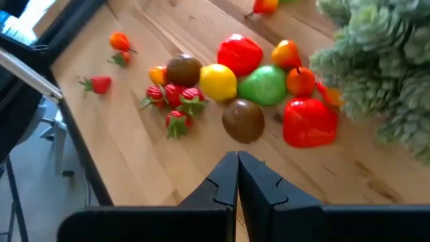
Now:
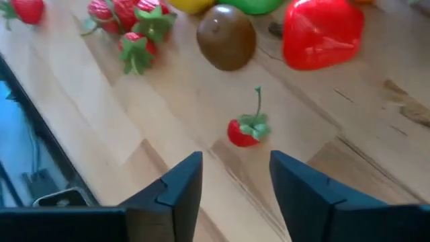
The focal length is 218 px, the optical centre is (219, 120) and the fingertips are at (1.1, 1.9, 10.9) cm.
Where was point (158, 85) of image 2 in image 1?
[190, 148]
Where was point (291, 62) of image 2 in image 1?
[289, 141]
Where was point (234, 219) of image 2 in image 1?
out of view
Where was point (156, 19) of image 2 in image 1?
[195, 103]
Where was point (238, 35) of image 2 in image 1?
[252, 121]
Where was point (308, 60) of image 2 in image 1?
[300, 141]
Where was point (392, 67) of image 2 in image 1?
[359, 152]
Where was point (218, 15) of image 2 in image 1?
[239, 107]
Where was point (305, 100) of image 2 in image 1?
[299, 170]
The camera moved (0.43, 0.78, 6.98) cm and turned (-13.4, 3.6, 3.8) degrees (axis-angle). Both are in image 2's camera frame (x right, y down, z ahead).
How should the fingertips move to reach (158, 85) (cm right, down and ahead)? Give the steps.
Same point in image 1: (190, 148)
Lens distortion: small
With the camera's turn undone = (190, 148) rotated by (13.4, -3.6, -3.8) degrees = (176, 99)
Disparity in x = 176 − 158 = 18 px
Pixels from centre = 176 − 219 = -43 px
Depth = (focal length × move right − pixels from centre × move ahead) ÷ disparity = (218 × 0.43 − (-43) × 6.98) ÷ 18 = (93.74 − (-300.14)) ÷ 18 = 393.88 ÷ 18 = 21.9 cm
Right of the camera = (x − centre x) × depth ÷ focal length = (158 − 219) × 21.9 ÷ 218 = -6.1 cm
Down from the camera = (y − centre y) × depth ÷ focal length = (85 − 120) × 21.9 ÷ 218 = -3.5 cm
Offset = (right, down, depth) − fingertips = (-6.1, -3.5, 21.9) − (1.1, 1.9, 10.9) = (-7.2, -5.4, 11.0) cm
Would the fingertips close on that exact spot? no
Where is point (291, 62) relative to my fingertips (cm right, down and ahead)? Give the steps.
Same point in image 1: (289, 141)
Lens distortion: small
With the camera's turn undone = (289, 141) rotated by (13.4, -3.6, -3.8) degrees = (274, 86)
Disparity in y = 86 − 62 = 24 px
Pixels from centre = 86 − 120 = -34 px
Depth = (focal length × move down − pixels from centre × move ahead) ÷ disparity = (218 × 0.78 − (-34) × 6.98) ÷ 24 = (170.04 − (-237.32)) ÷ 24 = 407.36 ÷ 24 = 17.0 cm
Right of the camera = (x − centre x) × depth ÷ focal length = (291 − 219) × 17.0 ÷ 218 = 5.6 cm
Down from the camera = (y − centre y) × depth ÷ focal length = (62 − 120) × 17.0 ÷ 218 = -4.5 cm
Offset = (right, down, depth) − fingertips = (5.6, -4.5, 17.0) − (1.1, 1.9, 10.9) = (4.5, -6.4, 6.1) cm
Would the fingertips close on that exact spot? no
